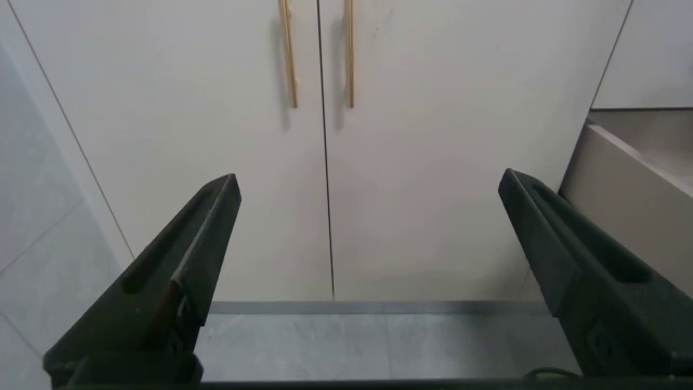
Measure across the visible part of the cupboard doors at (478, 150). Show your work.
Physical size ≈ 39.7 cm
Endpoints: (327, 150), (572, 150)
Size in pixels = 572 - 327 = 245 px
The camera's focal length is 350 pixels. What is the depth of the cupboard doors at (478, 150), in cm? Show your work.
Distance from the camera = focal length * physical size / size in pixels = 350 * 39.7 / 245 = 56.7 cm
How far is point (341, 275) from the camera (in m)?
0.725
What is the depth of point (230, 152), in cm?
56.3
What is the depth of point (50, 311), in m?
0.546
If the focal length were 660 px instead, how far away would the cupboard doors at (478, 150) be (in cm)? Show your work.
Distance from the camera = focal length * physical size / size in pixels = 660 * 39.7 / 245 = 106.9 cm
